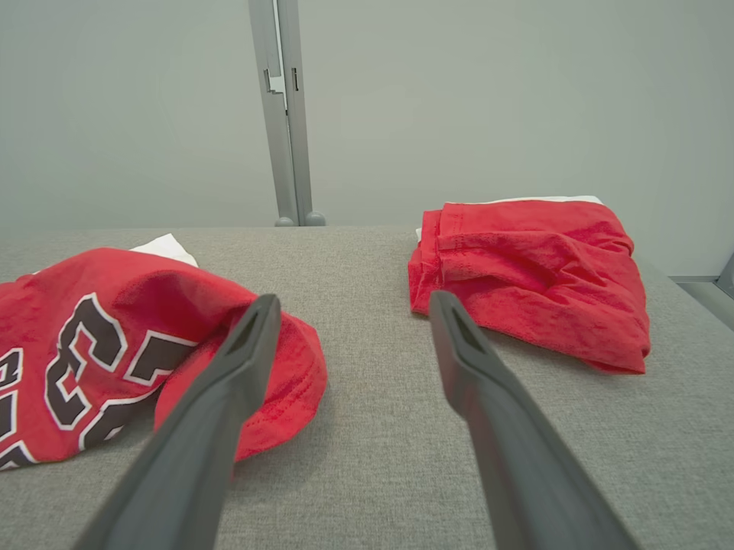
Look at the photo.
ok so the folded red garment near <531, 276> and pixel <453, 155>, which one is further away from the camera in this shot Pixel <453, 155>.
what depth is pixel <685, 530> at 17.8cm.
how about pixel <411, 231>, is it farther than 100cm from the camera No.
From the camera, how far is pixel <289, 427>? 16.9cm.
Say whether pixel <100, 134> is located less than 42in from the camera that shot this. Yes.
